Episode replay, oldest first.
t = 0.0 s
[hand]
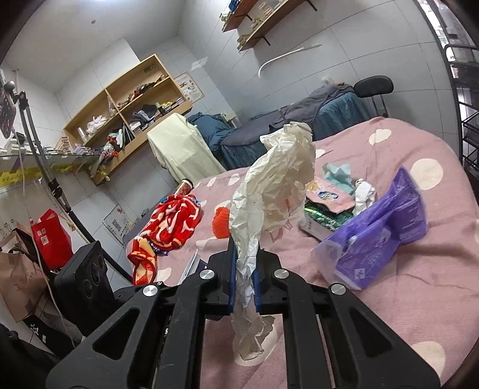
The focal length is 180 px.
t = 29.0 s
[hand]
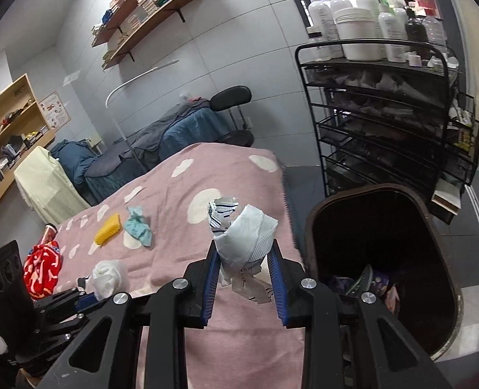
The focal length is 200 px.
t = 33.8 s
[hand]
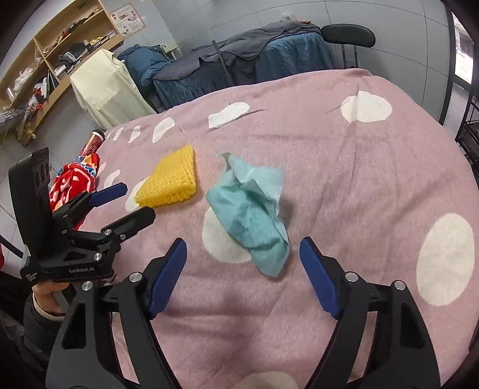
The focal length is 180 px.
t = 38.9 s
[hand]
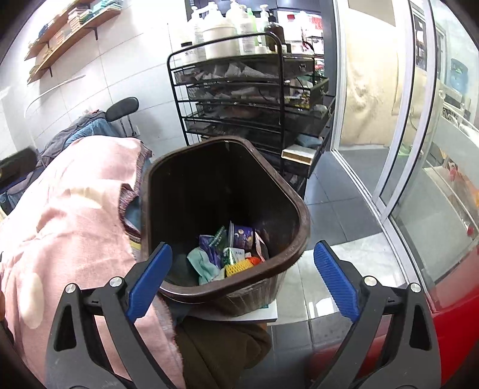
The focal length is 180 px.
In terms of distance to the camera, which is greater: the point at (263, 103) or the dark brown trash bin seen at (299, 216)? point at (263, 103)
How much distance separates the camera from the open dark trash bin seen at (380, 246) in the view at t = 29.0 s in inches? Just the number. 13.9
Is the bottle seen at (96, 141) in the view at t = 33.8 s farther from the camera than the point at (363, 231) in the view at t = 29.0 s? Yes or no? Yes.
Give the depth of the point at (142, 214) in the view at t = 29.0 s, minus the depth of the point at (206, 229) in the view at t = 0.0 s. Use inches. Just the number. -7.3
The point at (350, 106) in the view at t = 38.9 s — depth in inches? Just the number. 46.0
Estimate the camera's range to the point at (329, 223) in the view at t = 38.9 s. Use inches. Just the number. 36.3
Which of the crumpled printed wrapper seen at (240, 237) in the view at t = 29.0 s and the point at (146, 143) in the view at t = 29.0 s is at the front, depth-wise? crumpled printed wrapper seen at (240, 237) in the view at t = 29.0 s
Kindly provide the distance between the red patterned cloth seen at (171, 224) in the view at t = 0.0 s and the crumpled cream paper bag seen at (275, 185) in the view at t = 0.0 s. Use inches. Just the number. 24.2
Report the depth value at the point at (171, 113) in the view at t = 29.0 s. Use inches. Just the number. 44.8
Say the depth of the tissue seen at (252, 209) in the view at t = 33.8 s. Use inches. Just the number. 6.0
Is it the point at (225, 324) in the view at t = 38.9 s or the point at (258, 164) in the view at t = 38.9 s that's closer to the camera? point at (258, 164) in the view at t = 38.9 s
